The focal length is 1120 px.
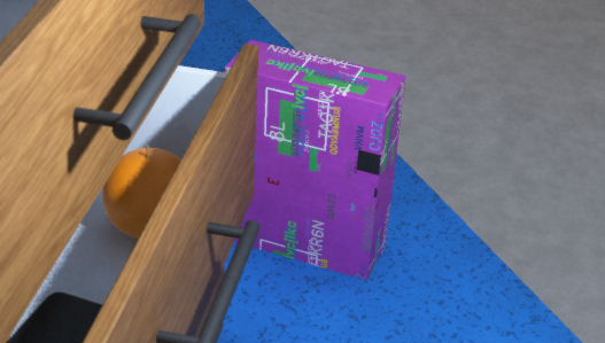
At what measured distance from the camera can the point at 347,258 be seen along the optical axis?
3.638 ft

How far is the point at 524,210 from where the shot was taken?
2687mm

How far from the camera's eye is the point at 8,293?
1.829ft

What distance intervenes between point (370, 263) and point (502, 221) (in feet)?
5.217

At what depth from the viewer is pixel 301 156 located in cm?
106.4

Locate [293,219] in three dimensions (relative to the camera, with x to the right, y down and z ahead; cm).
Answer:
(-0.9, 4.8, 110.8)

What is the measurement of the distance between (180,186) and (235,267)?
76 millimetres

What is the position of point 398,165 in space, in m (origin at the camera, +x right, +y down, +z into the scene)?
(0.111, -0.007, 1.287)

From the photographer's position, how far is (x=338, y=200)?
107.5 cm

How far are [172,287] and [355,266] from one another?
16.59 inches

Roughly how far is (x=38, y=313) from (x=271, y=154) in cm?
34.2

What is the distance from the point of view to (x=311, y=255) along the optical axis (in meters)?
1.124

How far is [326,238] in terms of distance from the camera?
3.624ft

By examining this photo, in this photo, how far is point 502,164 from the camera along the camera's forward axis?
284.6cm
